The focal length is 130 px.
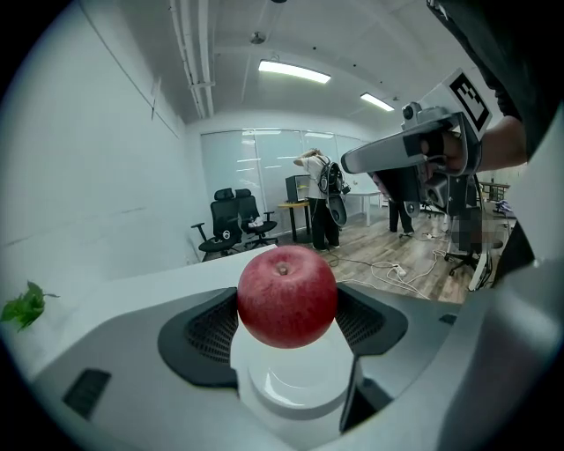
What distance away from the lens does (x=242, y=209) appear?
2305 mm

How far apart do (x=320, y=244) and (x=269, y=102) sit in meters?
3.041

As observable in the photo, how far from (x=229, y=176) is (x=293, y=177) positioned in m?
1.203

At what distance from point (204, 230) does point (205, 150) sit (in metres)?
1.516

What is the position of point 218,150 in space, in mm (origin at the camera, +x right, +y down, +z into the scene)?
(-1219, -1408, 2155)

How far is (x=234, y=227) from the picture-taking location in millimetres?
1903

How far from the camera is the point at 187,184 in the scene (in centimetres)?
188.5

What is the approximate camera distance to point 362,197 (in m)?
3.594

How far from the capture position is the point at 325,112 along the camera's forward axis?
8.855 ft

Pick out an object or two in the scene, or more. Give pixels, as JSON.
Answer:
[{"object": "white plate", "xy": [295, 398]}, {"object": "red apple", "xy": [288, 296]}]

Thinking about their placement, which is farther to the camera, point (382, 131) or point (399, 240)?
point (382, 131)

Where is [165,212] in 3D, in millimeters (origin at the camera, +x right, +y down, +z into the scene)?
(-1248, -130, 1121)

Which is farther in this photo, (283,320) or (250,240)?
(250,240)

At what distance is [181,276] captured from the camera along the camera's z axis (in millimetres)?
419

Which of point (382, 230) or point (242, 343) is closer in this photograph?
point (242, 343)

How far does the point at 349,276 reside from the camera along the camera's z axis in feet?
4.374

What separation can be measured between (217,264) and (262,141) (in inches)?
104.68

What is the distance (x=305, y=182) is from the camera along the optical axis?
88.46 inches
